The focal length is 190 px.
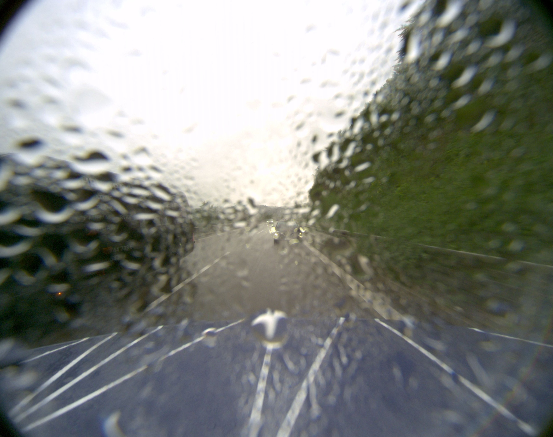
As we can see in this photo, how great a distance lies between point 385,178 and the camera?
1440 cm

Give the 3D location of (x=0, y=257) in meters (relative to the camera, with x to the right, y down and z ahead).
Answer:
(-3.35, 0.44, 2.35)

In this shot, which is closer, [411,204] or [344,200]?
[411,204]

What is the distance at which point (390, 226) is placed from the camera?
28.9ft

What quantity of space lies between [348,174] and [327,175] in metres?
11.5

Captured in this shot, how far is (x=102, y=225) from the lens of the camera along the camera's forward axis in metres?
3.46

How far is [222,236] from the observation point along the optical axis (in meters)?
19.5

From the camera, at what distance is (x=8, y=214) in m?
2.53

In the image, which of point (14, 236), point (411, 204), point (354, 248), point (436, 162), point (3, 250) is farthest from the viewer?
point (436, 162)

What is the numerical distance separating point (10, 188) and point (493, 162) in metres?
11.4

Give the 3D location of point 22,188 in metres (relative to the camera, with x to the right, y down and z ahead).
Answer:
(-3.18, -0.40, 2.43)

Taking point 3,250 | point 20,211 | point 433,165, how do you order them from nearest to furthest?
point 3,250, point 20,211, point 433,165

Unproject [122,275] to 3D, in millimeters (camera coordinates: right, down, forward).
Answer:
(-3023, 1068, 3774)

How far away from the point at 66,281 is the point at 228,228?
27.3 m

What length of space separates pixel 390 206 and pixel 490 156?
14.9 feet

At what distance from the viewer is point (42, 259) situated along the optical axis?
2475 millimetres

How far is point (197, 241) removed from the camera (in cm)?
1531

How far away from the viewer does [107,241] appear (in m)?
3.53

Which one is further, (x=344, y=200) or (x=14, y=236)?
(x=344, y=200)

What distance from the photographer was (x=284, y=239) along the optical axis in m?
13.0

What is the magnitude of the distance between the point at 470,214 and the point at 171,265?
294 inches

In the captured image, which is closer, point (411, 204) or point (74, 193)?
point (74, 193)

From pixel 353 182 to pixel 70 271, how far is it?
85.8ft
